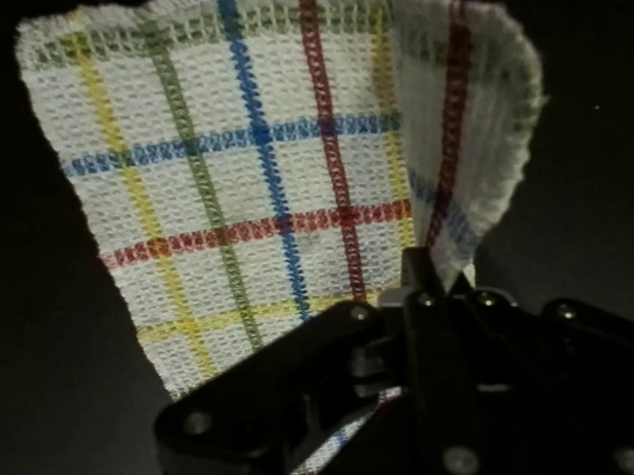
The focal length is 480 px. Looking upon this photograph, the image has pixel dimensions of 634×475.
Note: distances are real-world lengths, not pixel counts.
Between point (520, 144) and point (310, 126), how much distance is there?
0.294 feet

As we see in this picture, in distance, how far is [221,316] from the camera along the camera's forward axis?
0.240m

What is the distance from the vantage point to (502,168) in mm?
151

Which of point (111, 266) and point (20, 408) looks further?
point (20, 408)

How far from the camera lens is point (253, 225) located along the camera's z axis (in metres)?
0.222

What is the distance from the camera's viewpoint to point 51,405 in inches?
10.26

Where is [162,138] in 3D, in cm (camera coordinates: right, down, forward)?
(-6.3, -4.1, 20.4)

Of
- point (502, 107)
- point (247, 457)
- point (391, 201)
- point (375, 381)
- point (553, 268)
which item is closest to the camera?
point (247, 457)

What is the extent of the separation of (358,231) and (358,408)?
114 mm

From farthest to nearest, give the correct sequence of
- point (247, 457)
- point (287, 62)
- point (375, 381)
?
point (287, 62)
point (375, 381)
point (247, 457)

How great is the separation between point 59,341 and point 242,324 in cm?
8.9

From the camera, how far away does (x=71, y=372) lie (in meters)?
0.252

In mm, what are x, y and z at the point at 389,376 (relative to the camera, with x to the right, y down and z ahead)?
(19, 36, 125)

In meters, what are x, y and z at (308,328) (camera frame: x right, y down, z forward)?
(-0.002, 0.021, 0.114)

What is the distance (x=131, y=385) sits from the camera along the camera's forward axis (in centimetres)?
25.8

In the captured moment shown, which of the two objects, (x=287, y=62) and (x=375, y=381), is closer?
(x=375, y=381)

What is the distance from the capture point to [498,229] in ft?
0.762

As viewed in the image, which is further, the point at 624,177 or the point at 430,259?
the point at 624,177

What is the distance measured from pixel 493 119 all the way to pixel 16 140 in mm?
185

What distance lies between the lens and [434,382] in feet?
0.287

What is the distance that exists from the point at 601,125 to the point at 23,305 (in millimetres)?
279

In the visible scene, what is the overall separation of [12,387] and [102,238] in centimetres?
10.2

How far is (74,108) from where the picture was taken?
0.652 ft
